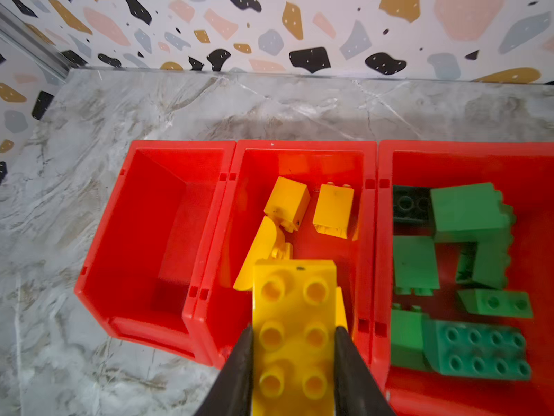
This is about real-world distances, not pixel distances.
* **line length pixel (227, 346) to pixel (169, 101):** 34.5 centimetres.
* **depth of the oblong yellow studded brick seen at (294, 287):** 8.5 centimetres.
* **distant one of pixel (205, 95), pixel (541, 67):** Pixel (205, 95).
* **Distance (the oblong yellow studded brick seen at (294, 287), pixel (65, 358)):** 34.8 centimetres.
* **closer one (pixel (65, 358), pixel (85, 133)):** Pixel (65, 358).
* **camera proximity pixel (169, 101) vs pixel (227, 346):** Pixel (227, 346).
